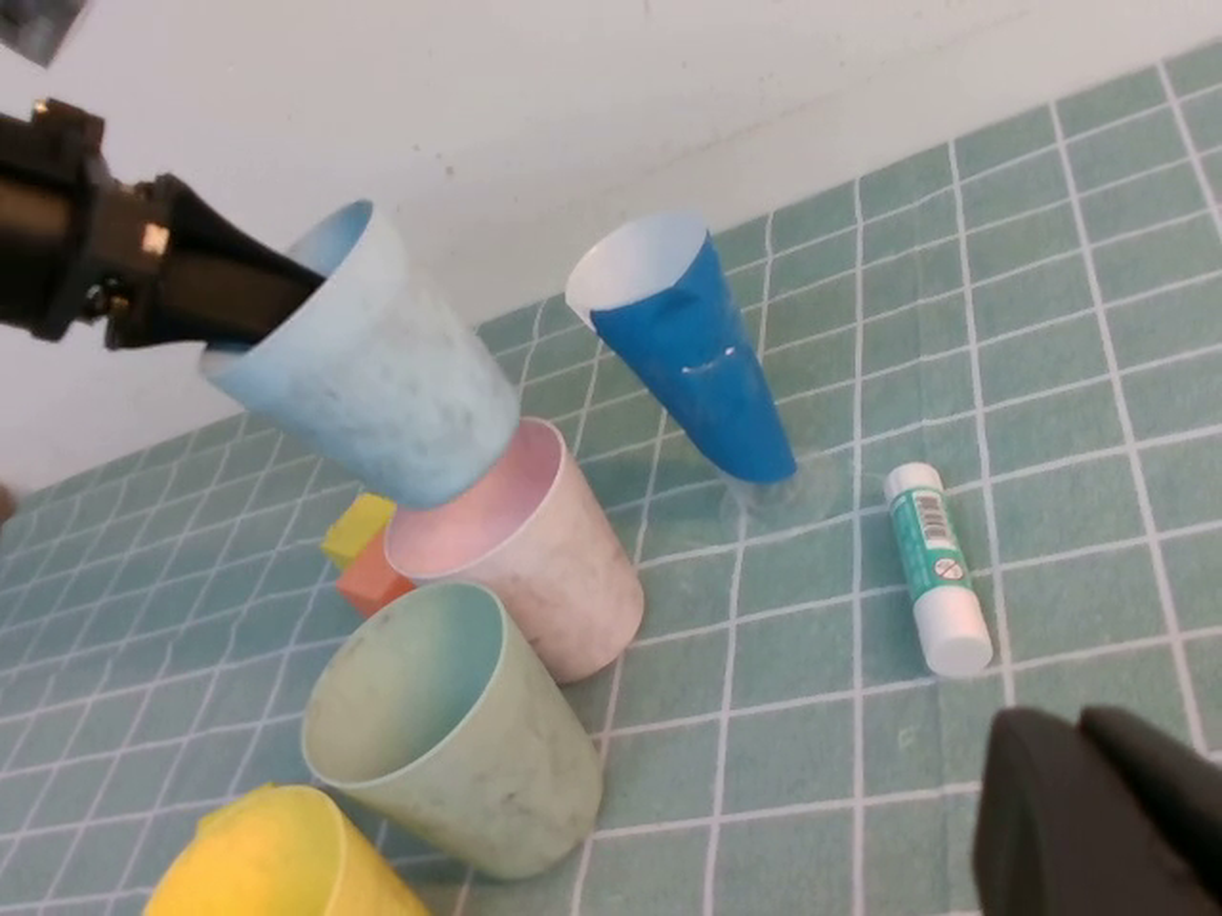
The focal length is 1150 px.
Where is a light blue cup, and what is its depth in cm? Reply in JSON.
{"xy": [375, 373], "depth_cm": 35.4}
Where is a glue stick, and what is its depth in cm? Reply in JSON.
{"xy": [951, 630], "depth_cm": 36.2}
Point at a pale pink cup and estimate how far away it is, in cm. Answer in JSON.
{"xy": [527, 535], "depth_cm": 39.9}
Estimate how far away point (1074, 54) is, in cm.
54.8
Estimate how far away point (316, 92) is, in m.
0.616
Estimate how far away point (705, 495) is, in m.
0.491
